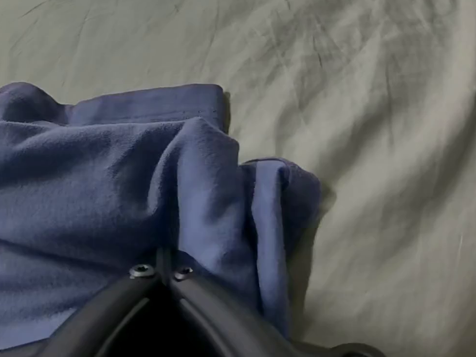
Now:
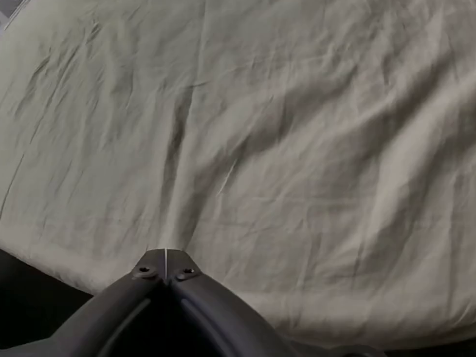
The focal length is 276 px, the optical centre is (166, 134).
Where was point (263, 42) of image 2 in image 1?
[127, 87]
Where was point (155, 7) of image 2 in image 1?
[38, 34]
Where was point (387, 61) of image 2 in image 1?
[285, 119]
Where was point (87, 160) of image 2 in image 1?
out of view
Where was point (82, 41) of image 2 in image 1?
out of view
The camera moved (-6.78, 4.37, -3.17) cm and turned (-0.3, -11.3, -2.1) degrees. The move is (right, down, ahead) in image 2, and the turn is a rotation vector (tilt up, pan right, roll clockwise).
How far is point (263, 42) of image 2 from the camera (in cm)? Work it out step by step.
Match in image 1: (127, 87)
Lens distortion: too large to triangulate
Depth by eye ≈ 20.8 cm
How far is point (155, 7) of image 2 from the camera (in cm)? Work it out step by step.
Match in image 1: (38, 34)
Lens distortion: too large to triangulate
Depth by eye ≈ 32.7 cm
